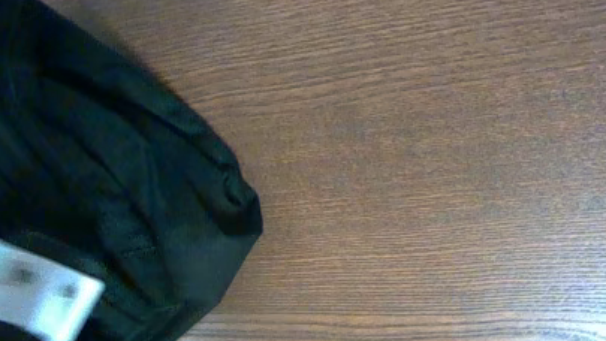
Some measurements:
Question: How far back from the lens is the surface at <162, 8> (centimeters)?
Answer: 34.1 centimeters

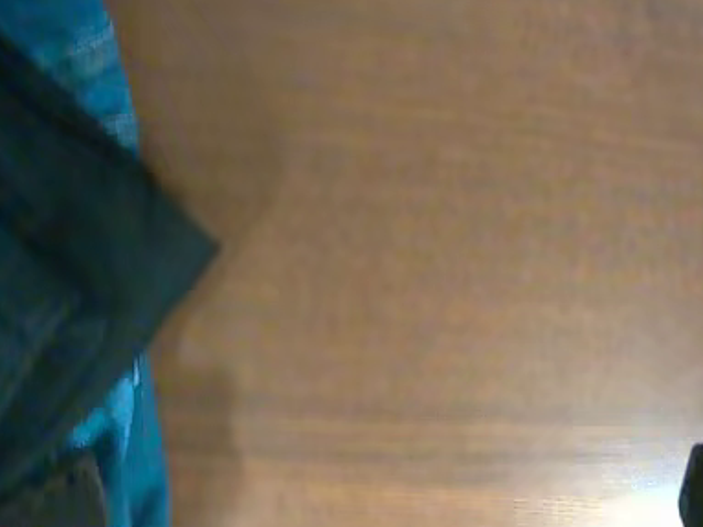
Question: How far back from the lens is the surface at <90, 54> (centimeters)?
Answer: 28.1 centimeters

